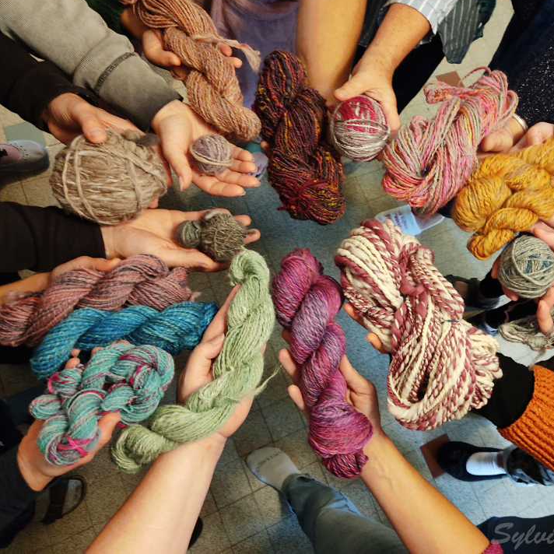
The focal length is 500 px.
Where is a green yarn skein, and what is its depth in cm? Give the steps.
Pixel: (225, 374)
Endpoints: (136, 471), (268, 273)
Size in the image = √((268 − 136)² + (471 − 273)²) = 238 px
True size ≈ 26.1 cm
Distance = focal length × true size / size in the image = 500 × 26.1 / 238 = 54.8 cm
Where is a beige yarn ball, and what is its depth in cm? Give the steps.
Pixel: (109, 177)
Endpoints: (51, 185), (163, 168)
Size in the image = √((163 − 51)² + (185 − 168)²) = 113 px
True size ≈ 13.1 cm
Distance = focal length × true size / size in the image = 500 × 13.1 / 113 = 58.0 cm
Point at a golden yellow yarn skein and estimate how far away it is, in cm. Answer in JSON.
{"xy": [534, 185], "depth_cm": 56.7}
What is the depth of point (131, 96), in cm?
63.0
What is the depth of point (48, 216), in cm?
60.4
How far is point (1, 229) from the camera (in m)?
0.569
